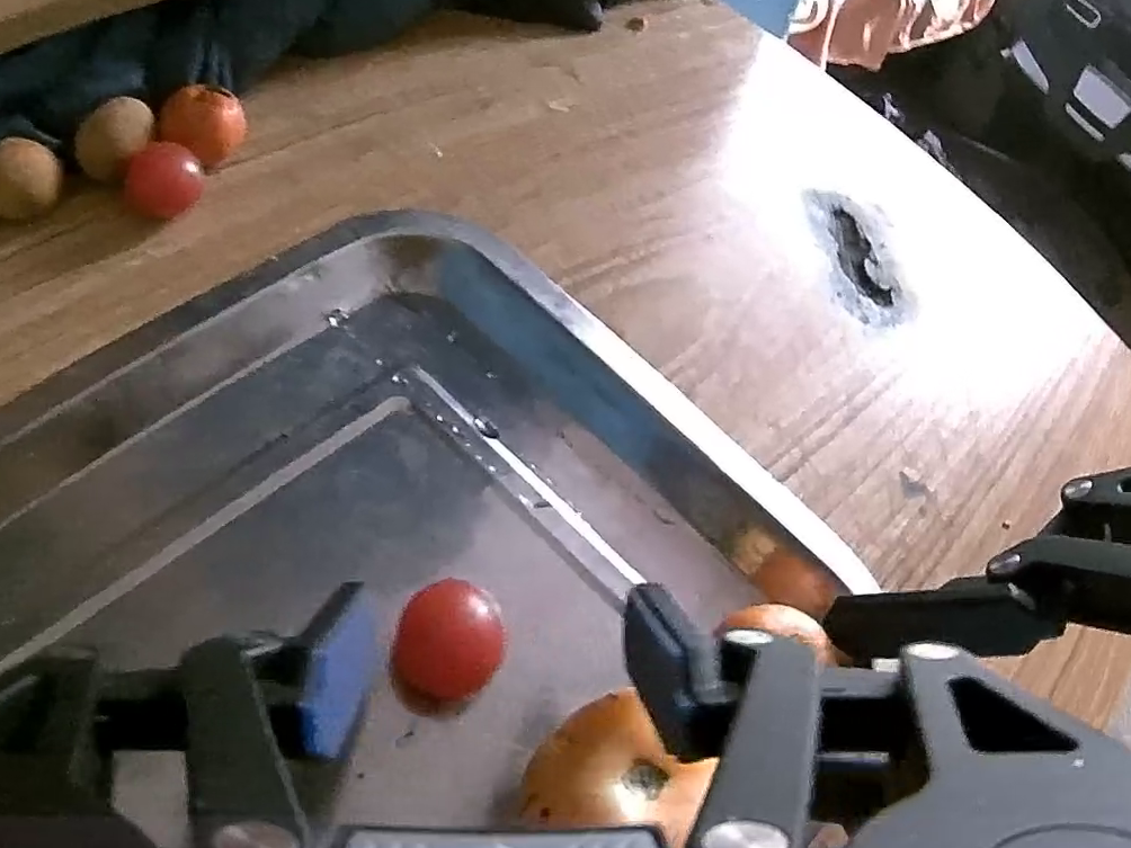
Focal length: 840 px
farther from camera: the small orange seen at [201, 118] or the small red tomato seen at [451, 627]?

small orange

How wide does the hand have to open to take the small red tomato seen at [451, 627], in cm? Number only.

2.4

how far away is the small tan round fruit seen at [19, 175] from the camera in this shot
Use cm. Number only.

22.3

